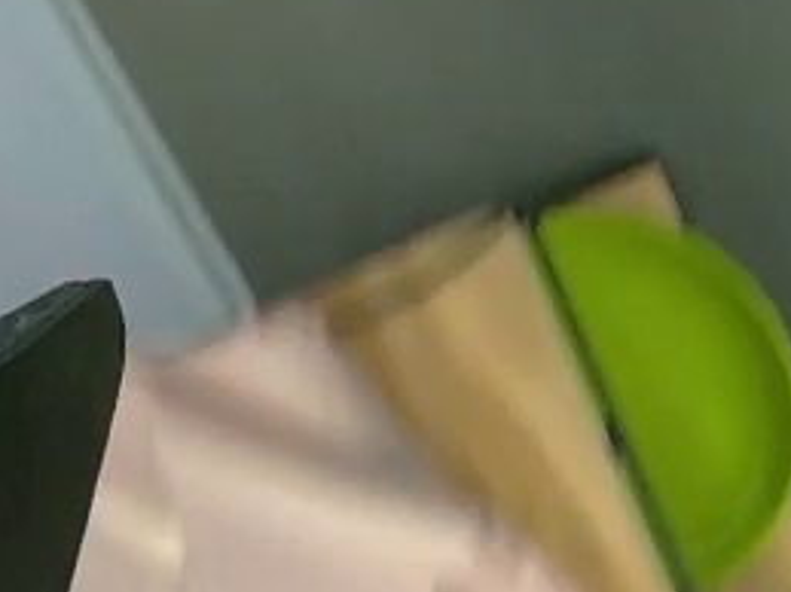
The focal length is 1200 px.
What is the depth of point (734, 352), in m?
0.445
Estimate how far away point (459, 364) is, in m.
0.331
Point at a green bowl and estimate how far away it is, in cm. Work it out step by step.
Position in the image: (691, 352)
Edge pixels: (636, 217), (763, 538)
Size in pixels = √((763 - 636)² + (538 - 217)²) = 345 px
True size ≈ 12.7 cm
Distance from the camera = focal length × true size / size in pixels = 1200 × 12.7 / 345 = 44.2 cm
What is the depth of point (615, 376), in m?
0.464
